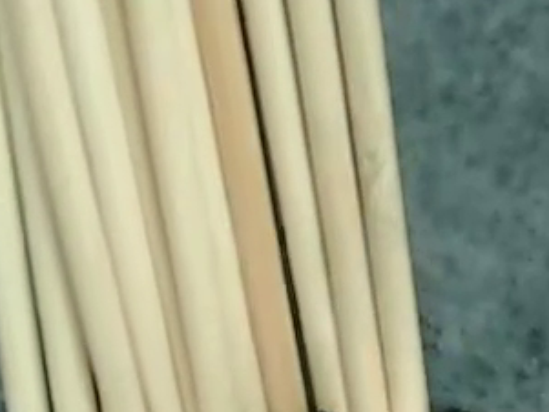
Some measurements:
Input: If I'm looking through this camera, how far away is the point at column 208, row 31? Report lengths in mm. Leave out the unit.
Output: 112
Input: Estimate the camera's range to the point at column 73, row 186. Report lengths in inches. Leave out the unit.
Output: 4.5
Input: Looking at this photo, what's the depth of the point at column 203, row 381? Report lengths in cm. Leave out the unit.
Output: 11.6
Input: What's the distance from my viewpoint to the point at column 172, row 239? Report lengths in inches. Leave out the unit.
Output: 4.5
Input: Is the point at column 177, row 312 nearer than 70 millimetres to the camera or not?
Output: nope
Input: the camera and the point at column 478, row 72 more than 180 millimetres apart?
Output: nope
